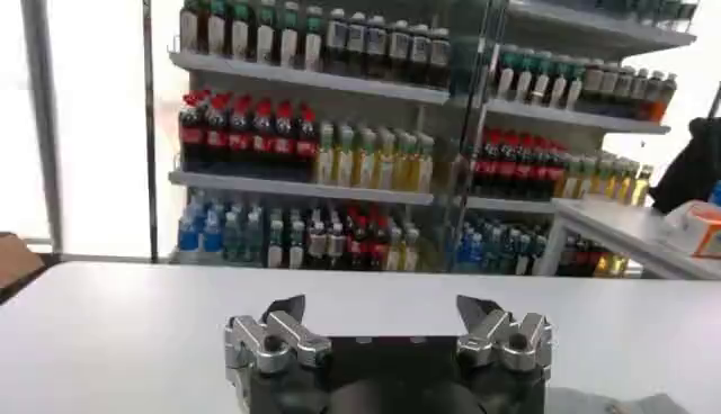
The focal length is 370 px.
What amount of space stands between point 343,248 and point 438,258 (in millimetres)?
347

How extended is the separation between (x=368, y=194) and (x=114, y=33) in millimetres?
1295

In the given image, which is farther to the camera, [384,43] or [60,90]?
[60,90]

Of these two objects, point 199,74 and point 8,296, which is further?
point 8,296

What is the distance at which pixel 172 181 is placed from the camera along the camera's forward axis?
117.6cm

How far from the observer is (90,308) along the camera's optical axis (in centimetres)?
38.9

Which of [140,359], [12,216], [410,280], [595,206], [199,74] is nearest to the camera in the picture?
[140,359]

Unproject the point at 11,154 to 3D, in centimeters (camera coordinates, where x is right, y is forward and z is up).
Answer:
(-154.8, 163.5, 25.2)

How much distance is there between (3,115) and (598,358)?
2.223 m

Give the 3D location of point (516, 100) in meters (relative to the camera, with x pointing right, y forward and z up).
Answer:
(0.570, 1.365, 0.409)

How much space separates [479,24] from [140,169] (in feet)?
5.137

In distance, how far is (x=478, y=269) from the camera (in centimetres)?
148.8

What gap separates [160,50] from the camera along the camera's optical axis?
1.580m

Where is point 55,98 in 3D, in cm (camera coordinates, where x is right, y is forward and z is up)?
(-131.7, 158.7, 48.8)

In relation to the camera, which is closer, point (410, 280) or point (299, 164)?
point (410, 280)

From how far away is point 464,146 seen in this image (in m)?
1.214

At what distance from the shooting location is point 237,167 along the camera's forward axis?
122.6 cm

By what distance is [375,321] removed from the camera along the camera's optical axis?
1.444 ft

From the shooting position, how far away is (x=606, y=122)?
4.753 ft

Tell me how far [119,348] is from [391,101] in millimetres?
1440

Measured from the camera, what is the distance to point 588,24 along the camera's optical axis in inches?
52.81

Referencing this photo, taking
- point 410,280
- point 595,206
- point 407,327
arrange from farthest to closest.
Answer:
point 595,206, point 410,280, point 407,327

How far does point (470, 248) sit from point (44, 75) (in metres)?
1.881
